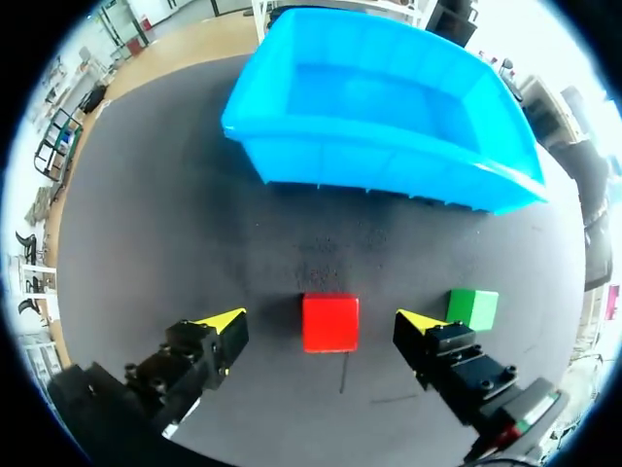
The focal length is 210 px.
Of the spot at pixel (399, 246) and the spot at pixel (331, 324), the spot at pixel (331, 324) is higher.
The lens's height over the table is thirteen centimetres.
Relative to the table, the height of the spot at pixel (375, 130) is seven centimetres.
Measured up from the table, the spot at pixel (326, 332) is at three centimetres.
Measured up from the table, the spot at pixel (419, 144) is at seven centimetres.
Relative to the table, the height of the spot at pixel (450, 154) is seven centimetres.
